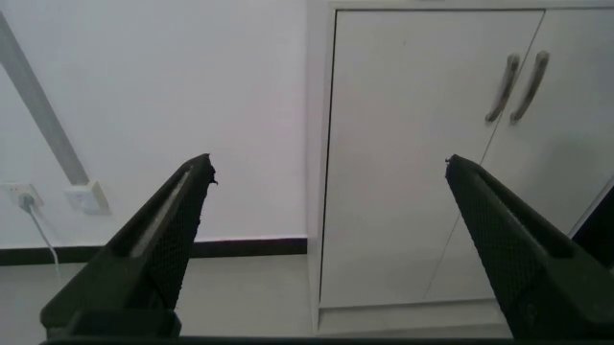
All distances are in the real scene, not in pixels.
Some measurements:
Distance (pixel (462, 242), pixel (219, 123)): 0.637 meters.
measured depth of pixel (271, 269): 1.019 meters.
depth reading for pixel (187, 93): 0.740 meters.
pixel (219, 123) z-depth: 0.789 meters.
